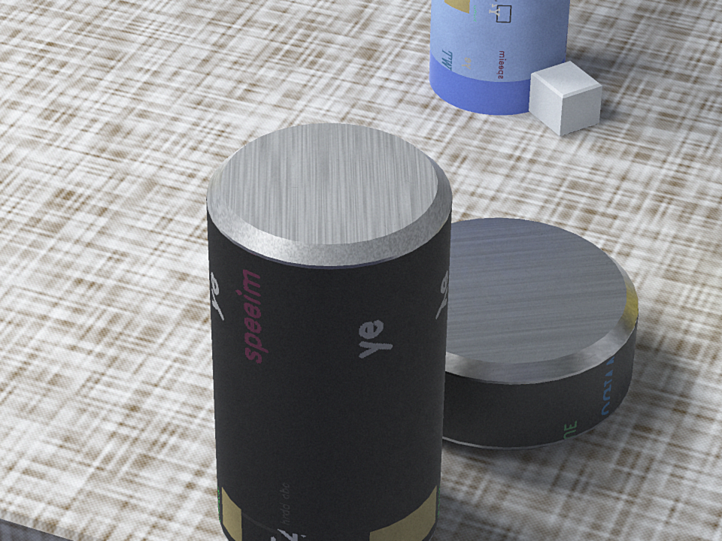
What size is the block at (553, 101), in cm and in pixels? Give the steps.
Physical span ≈ 3.1 cm
Edge pixels: (528, 110), (601, 86)
Span in pixels = √((601 - 528)² + (110 - 86)²) = 77 px
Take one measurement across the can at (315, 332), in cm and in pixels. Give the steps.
Physical span ≈ 6.4 cm
Edge pixels: (211, 332), (446, 332)
Span in pixels = 446 - 211 = 235 px
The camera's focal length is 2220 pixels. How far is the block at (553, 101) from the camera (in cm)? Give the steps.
Depth = focal length · physical span / span in pixels = 2220 · 3.1 / 77 = 89.4 cm
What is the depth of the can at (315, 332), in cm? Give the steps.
Depth = focal length · physical span / span in pixels = 2220 · 6.4 / 235 = 60.5 cm
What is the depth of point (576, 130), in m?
0.838
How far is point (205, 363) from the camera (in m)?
0.724
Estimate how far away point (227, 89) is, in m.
0.861
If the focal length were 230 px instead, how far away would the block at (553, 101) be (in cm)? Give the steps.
Depth = focal length · physical span / span in pixels = 230 · 3.1 / 77 = 9.3 cm
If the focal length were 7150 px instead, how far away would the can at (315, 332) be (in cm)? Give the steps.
Depth = focal length · physical span / span in pixels = 7150 · 6.4 / 235 = 194.7 cm
